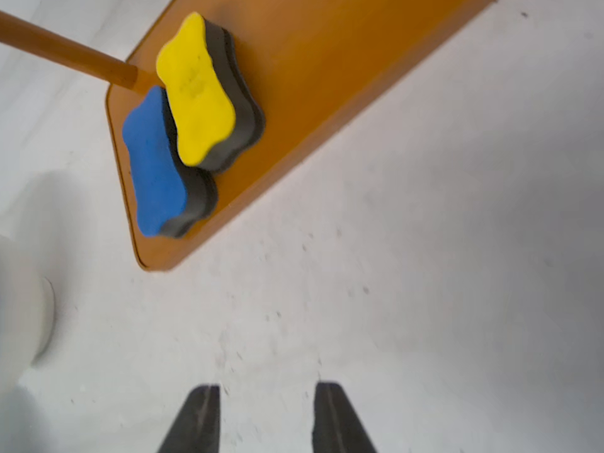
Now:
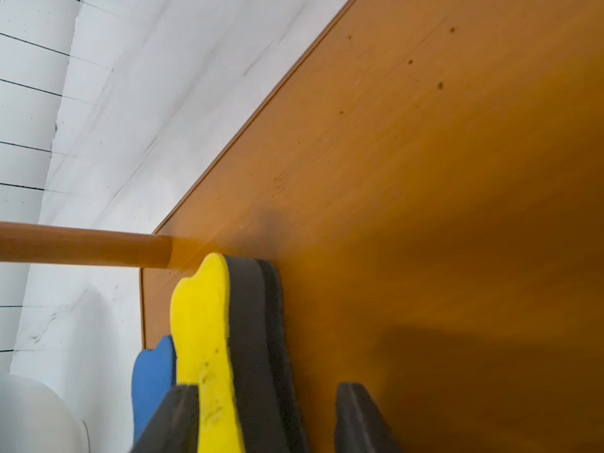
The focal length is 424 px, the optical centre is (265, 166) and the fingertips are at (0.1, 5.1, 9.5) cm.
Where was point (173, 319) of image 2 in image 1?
[159, 69]
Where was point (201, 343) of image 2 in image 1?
[186, 61]
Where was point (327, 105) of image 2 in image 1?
out of view
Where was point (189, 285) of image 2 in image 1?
[172, 42]
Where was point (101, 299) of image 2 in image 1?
[52, 175]
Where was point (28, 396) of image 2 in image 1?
[1, 243]
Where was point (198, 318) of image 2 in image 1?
[182, 51]
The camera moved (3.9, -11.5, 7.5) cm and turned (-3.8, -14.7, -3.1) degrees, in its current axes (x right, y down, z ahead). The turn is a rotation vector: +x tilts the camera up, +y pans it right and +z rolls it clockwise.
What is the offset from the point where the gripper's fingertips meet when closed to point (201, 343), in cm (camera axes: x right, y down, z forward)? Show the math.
Match in image 1: (186, 61)
Lens distortion: small
Corrected for the turn = (186, 61) rotated by (3.8, 14.7, 3.1) degrees = (302, 31)
Disparity in y = 31 - 343 = -312 px
Pixels from centre = 31 - 166 = -135 px
Depth = (focal length * move down - pixels from centre * move ahead) / disparity = (424 * (-11.5) - (-135) * 7.5) / (-312) = (-4876 - (-1012.5)) / (-312) = -3863.5 / (-312) = 12.4 cm
Right of the camera ~ -1.9 cm
Down from the camera ~ 4.8 cm
Offset = (right, down, depth) - fingertips = (-1.9, 4.8, 12.4) - (0.1, 5.1, 9.5) = (-2.0, -0.3, 2.9) cm
Between the fingers? no
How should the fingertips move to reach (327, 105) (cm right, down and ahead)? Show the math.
Match in image 1: out of view, so can't triangulate
Depth by eye ~ 13.9 cm
Right of the camera = (x - centre x) * depth / focal length = (327 - 265) * 13.9 / 424 = 2.0 cm
Down from the camera = (y - centre y) * depth / focal length = (105 - 166) * 13.9 / 424 = -2.0 cm
Offset = (right, down, depth) - fingertips = (2.0, -2.0, 13.9) - (0.1, 5.1, 9.5) = (1.9, -7.1, 4.4) cm
Between the fingers? no
